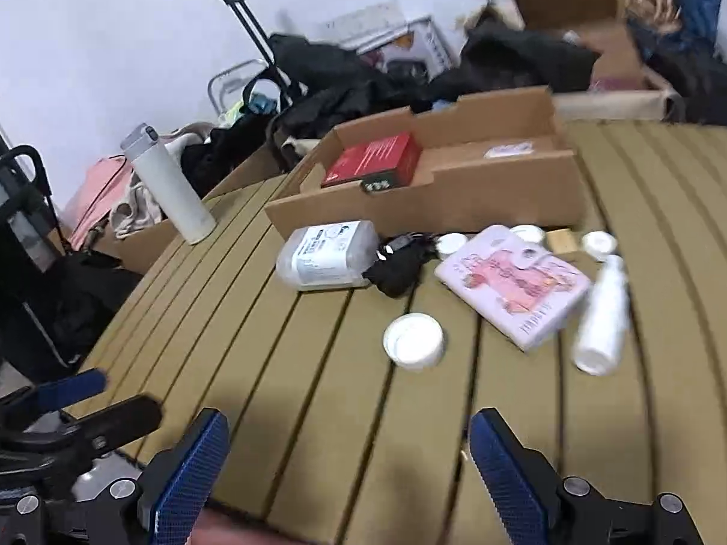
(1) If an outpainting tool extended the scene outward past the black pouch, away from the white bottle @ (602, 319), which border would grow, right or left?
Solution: left
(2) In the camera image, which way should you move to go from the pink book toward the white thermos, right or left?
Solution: left
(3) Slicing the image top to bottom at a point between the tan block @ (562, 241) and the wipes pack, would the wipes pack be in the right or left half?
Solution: left
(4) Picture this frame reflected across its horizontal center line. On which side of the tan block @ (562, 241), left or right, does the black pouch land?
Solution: left
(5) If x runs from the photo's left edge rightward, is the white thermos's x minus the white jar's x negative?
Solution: yes
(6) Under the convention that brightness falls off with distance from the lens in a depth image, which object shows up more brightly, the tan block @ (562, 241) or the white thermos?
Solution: the tan block
